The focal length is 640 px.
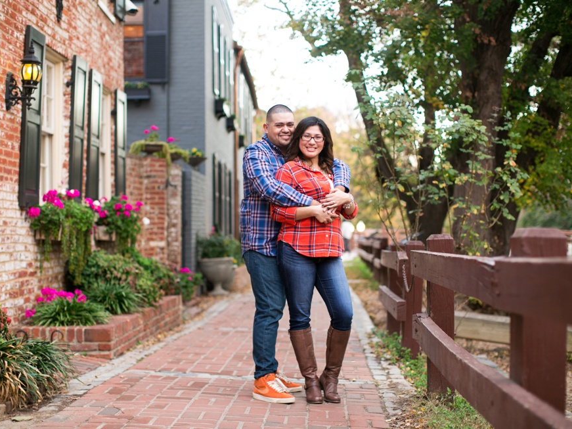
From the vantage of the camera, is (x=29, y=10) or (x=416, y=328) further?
(x=29, y=10)

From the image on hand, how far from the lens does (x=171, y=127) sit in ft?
44.2

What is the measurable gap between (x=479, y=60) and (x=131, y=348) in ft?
19.1

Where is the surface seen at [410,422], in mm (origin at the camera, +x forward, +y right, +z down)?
(3846, 742, 1241)

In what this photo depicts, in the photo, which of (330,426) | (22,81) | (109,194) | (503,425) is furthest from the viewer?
(109,194)

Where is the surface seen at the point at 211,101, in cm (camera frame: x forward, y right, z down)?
(1456, -167, -255)

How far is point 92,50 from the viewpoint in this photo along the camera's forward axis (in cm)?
816

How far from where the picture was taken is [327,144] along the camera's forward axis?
4380mm

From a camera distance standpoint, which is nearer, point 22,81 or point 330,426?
point 330,426

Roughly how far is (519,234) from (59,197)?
5.57m

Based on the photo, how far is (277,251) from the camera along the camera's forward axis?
4.30 m

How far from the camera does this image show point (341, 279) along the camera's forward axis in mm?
4243

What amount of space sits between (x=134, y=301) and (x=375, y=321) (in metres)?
3.59

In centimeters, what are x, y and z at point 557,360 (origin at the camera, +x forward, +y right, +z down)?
(209, 88, 47)

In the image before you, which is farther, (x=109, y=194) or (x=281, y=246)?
(x=109, y=194)

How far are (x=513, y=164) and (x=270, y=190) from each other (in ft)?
10.8

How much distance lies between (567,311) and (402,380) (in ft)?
10.9

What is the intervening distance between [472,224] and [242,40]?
17.1 m

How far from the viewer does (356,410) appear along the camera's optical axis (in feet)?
13.5

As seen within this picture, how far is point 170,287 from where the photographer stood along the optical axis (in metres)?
8.95

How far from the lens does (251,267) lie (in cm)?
435

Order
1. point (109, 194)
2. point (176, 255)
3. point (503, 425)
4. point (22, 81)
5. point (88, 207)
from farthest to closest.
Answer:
1. point (176, 255)
2. point (109, 194)
3. point (88, 207)
4. point (22, 81)
5. point (503, 425)

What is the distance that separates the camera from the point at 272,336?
14.2 feet
